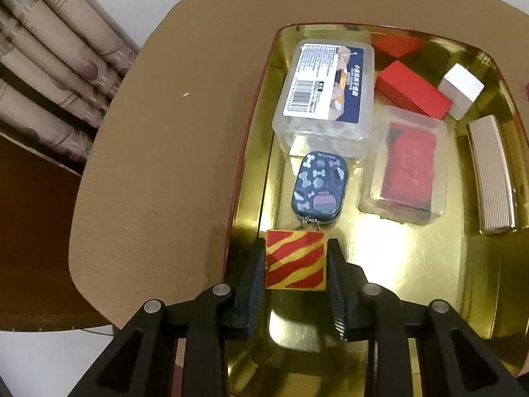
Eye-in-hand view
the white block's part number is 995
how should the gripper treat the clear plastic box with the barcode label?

grip gently, avoid crushing it

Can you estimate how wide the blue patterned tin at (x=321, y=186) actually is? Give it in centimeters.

2.9

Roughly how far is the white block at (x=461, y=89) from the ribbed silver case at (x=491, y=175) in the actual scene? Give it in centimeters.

6.7

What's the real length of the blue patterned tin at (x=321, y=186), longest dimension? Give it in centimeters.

4.1

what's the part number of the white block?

995

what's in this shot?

A black gripper holds a red and gold striped block over a shiny gold tin containing clear plastic boxes, a dark patterned case, small blocks and a ribbed case, all on a brown table.

